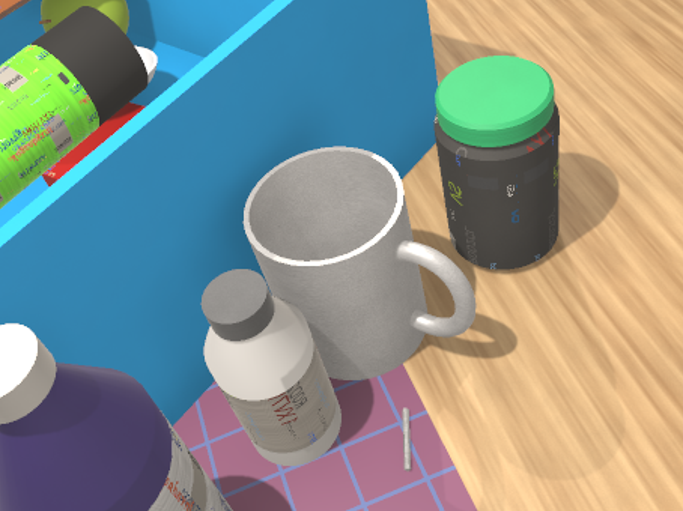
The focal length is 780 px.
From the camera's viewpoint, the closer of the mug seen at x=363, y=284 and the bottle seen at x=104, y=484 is the bottle.
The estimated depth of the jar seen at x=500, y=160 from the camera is 39.0 cm.
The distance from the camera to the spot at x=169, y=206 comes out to 36.7 cm.
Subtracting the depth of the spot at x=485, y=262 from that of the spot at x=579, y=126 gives 7.2 cm.
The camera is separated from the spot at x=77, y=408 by 26.1 cm.
